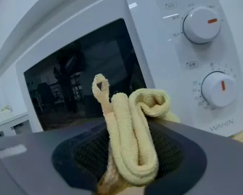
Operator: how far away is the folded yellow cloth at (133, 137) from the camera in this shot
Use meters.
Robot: It's about 0.089 meters away.
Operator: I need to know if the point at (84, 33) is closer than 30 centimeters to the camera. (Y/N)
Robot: Y
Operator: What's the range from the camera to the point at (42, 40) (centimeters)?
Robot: The depth is 16.5 centimeters.
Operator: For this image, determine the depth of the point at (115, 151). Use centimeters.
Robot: Its depth is about 8.9 centimeters.
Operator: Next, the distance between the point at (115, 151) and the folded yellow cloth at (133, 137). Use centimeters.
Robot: My estimate is 1.9 centimeters.
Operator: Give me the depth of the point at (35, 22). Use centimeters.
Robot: Roughly 65.0 centimeters.
